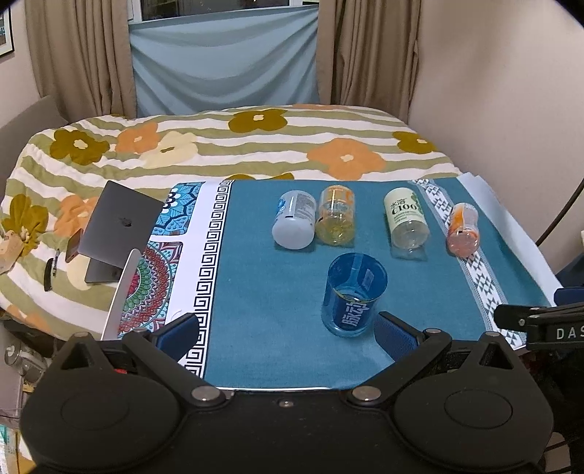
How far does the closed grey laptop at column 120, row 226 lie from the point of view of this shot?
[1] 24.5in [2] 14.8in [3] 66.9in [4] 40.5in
1
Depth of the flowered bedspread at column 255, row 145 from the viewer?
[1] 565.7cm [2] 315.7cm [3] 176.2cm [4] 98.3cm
4
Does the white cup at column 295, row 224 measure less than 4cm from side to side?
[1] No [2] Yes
1
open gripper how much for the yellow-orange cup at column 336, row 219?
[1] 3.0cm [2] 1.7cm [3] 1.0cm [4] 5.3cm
4
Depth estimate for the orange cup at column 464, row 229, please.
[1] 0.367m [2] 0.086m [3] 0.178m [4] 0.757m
1
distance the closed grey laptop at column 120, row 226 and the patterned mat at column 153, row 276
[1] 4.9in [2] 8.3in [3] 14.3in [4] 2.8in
3
